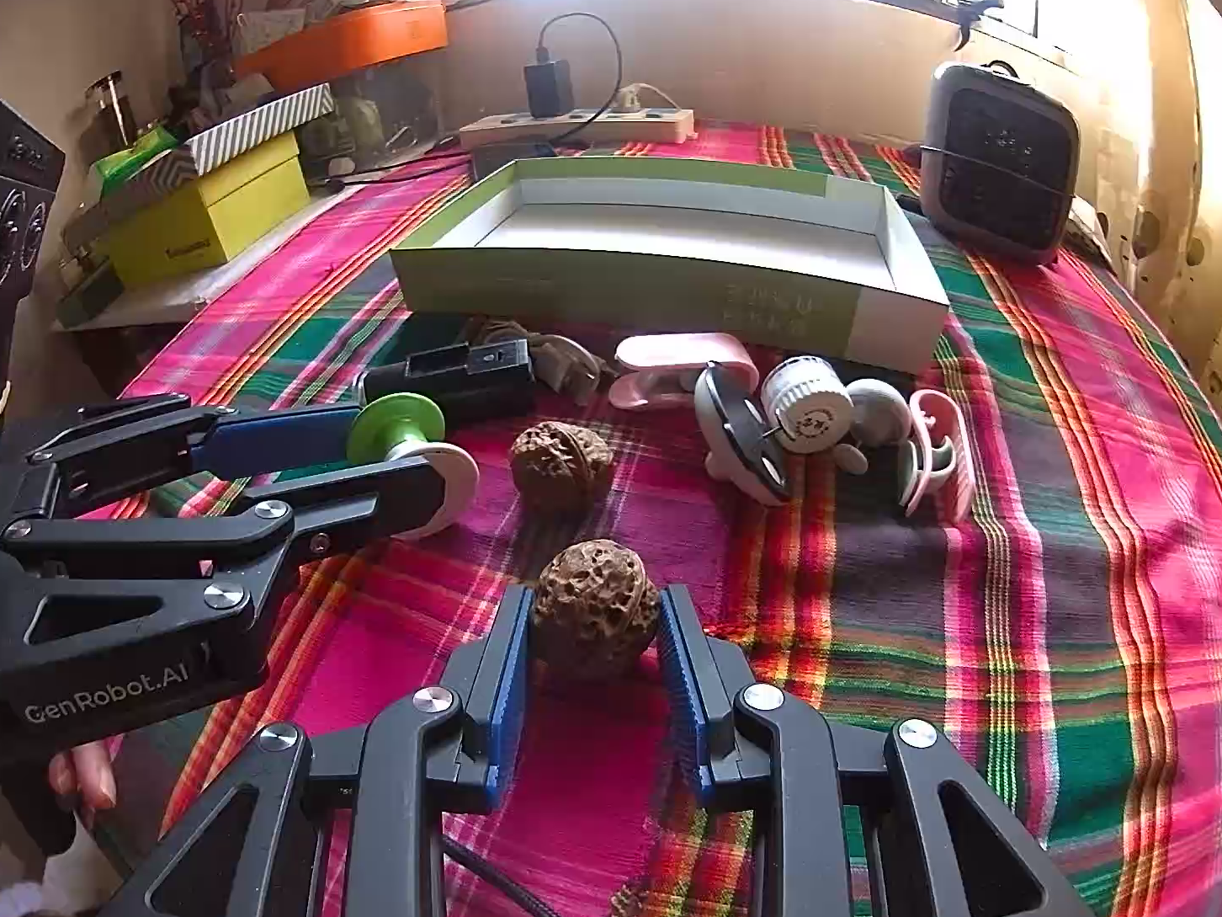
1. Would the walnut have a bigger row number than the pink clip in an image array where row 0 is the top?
yes
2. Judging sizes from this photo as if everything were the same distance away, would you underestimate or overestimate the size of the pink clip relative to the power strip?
overestimate
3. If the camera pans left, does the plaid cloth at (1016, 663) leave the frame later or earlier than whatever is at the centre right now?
earlier
